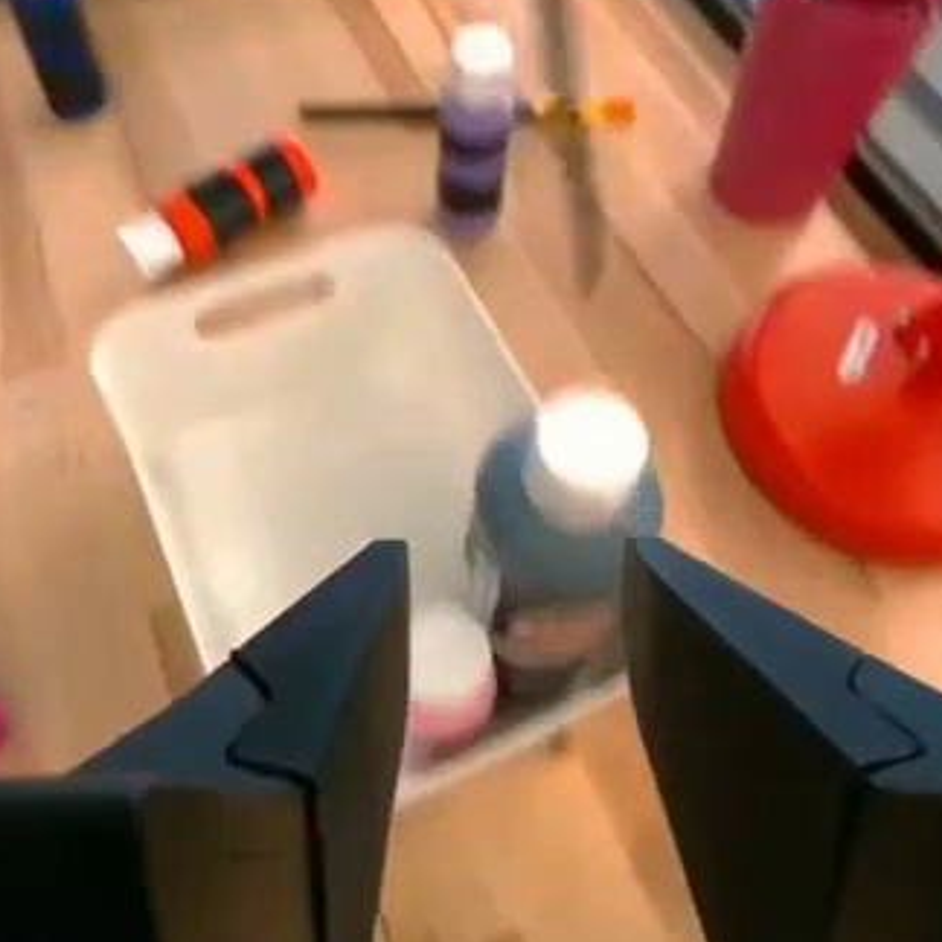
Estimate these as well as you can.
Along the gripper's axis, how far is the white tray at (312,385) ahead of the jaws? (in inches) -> Roughly 12 in
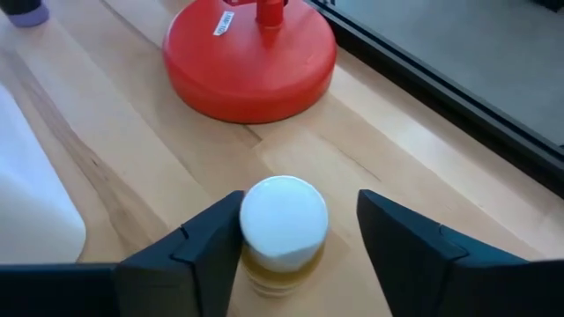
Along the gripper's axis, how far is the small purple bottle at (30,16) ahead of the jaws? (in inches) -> Roughly 8 in
